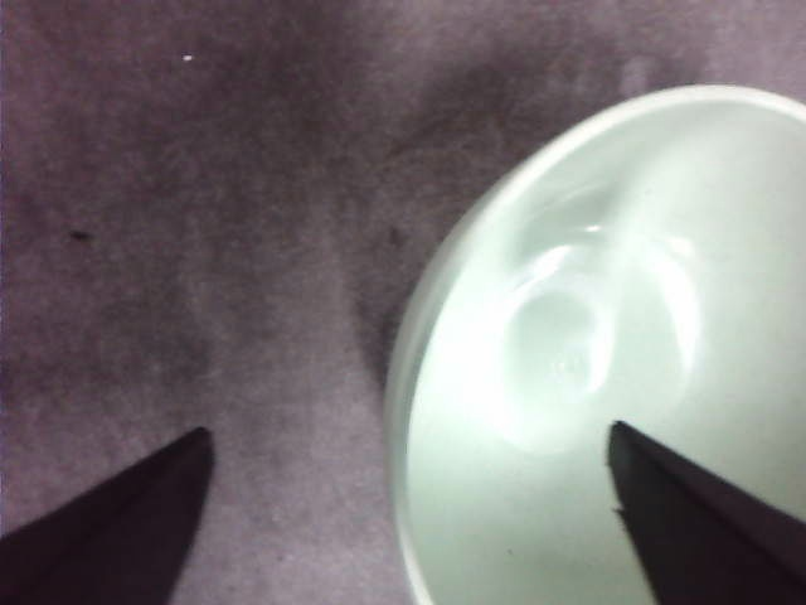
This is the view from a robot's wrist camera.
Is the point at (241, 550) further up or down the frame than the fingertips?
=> The point at (241, 550) is further down in the frame.
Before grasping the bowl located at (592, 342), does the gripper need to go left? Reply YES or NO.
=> NO
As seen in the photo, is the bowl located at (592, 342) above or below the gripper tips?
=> In the photo, the bowl located at (592, 342) is above the gripper tips.
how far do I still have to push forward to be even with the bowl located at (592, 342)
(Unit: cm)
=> About 5 cm, forward only.
